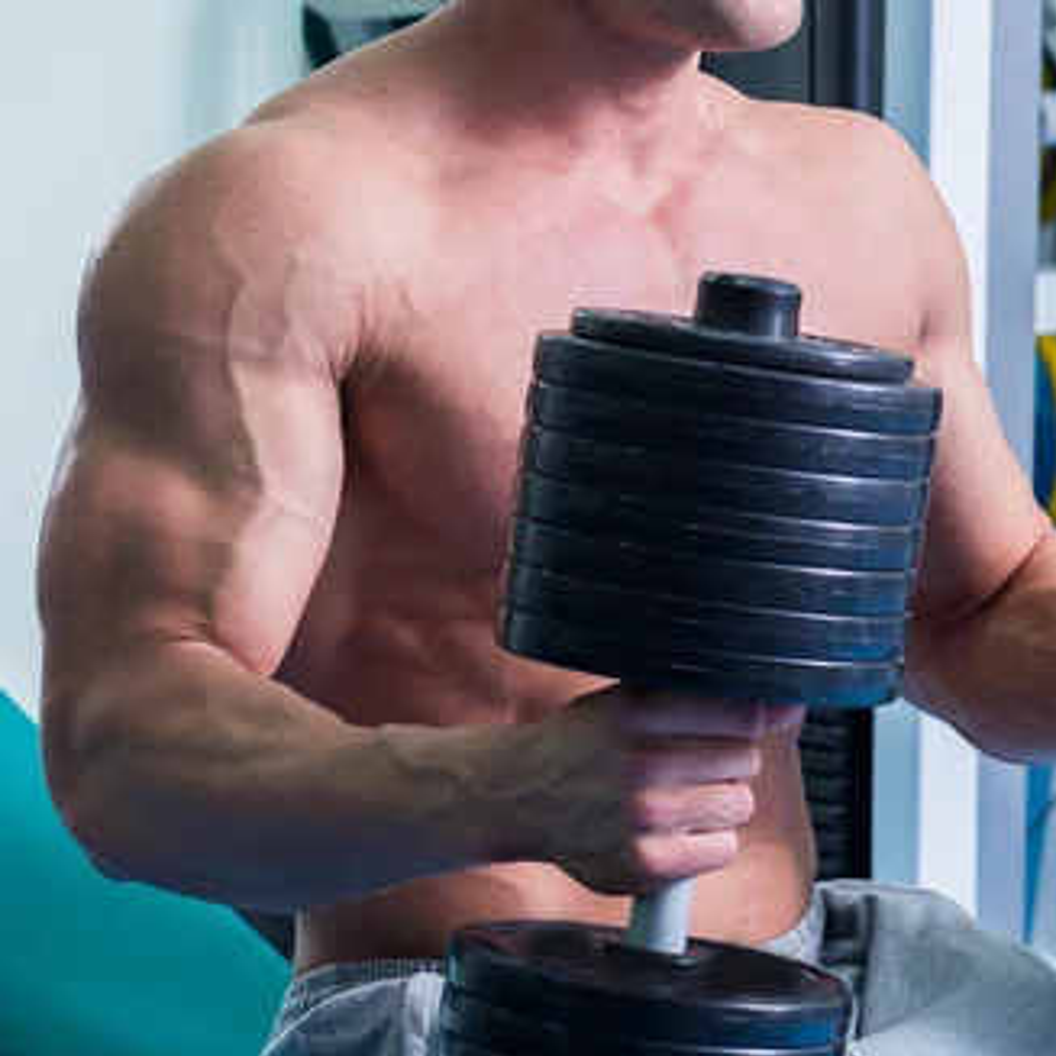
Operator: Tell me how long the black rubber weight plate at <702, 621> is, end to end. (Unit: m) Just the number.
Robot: 0.220
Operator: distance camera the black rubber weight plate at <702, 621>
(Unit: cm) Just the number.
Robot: 250.9
